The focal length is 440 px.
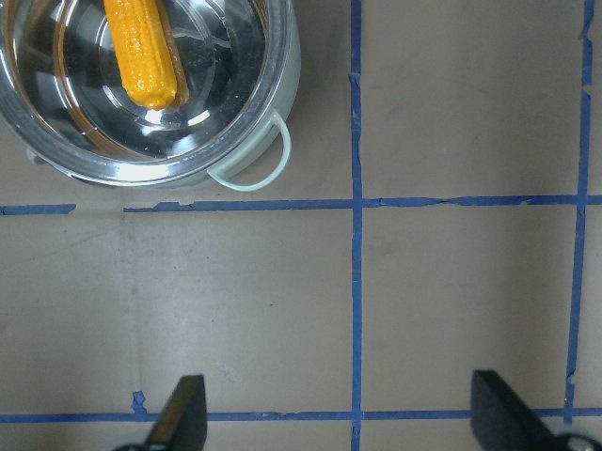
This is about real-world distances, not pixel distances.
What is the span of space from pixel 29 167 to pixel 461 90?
46.1 centimetres

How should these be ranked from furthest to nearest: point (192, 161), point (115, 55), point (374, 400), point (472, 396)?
point (374, 400)
point (115, 55)
point (192, 161)
point (472, 396)

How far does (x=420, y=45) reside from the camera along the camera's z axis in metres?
0.44

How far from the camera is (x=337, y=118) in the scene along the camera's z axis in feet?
1.49

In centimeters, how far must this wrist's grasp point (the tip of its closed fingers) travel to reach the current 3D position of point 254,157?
24.9

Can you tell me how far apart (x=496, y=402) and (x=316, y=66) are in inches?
15.36

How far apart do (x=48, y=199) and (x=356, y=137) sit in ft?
1.10

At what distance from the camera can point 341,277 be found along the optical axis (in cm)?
47.2

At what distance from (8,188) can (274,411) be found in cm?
37.8

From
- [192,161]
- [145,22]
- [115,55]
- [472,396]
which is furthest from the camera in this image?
[115,55]

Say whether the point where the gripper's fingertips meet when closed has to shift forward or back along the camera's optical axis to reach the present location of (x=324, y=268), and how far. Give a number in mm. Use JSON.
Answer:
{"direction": "forward", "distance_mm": 311}

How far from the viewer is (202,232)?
469 mm

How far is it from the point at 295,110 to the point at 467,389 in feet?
1.17

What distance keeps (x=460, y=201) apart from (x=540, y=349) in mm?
188

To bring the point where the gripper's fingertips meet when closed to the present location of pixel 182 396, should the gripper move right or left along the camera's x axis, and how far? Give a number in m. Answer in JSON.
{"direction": "left", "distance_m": 0.048}

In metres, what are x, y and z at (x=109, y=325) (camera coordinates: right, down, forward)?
(-0.213, 0.111, 0.483)

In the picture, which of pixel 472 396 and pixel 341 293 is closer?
pixel 472 396

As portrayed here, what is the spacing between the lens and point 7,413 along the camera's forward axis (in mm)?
496

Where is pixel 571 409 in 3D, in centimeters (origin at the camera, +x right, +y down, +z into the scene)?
(30.0, 20.6, 48.6)

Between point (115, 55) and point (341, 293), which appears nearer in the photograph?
point (115, 55)

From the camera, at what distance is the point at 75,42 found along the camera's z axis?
1.295 feet

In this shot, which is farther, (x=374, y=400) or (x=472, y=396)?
(x=374, y=400)

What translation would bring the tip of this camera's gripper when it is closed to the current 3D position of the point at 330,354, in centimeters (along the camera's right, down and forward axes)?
(1.9, 8.5, 32.2)

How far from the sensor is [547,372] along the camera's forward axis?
481 mm

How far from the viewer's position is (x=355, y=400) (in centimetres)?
48.7

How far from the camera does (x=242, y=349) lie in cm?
48.3

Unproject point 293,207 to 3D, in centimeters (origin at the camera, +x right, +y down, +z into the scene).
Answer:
(-1.1, -2.0, 46.5)
